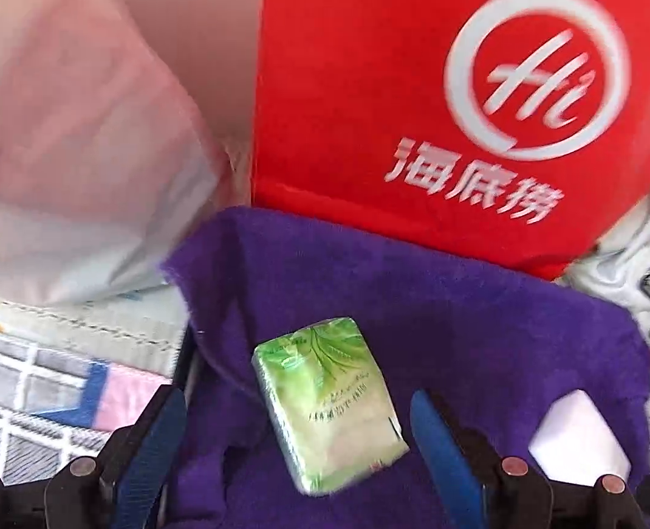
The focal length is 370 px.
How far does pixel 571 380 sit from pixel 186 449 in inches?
10.22

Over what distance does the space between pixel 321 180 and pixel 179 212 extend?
7.5cm

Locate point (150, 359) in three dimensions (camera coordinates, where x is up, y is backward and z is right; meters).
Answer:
(-0.050, -0.181, -0.093)

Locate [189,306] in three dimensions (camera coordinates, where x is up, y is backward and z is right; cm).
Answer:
(-1.9, -16.0, -6.1)

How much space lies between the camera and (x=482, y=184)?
0.174 m

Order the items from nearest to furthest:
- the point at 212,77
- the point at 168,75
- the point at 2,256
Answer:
the point at 2,256
the point at 168,75
the point at 212,77

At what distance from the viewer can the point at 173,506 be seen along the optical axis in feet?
0.426

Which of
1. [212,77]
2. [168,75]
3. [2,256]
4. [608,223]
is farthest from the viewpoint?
[212,77]

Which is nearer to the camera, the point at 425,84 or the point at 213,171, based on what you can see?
the point at 425,84

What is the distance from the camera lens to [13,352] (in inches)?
6.11

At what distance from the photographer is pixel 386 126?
6.10 inches

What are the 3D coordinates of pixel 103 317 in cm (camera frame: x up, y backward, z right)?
(-2.8, -18.4, -12.5)

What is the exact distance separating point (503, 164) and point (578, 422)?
16.1cm

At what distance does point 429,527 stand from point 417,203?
174mm

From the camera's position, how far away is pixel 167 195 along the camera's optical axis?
0.170 m

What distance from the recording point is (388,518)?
6.16 inches

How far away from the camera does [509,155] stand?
0.510ft

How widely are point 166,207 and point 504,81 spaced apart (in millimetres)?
165

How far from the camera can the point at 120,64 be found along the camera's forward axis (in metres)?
0.111

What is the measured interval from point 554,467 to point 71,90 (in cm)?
30.2

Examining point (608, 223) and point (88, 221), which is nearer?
point (88, 221)

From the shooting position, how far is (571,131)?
0.448ft

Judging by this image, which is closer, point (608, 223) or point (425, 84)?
point (425, 84)
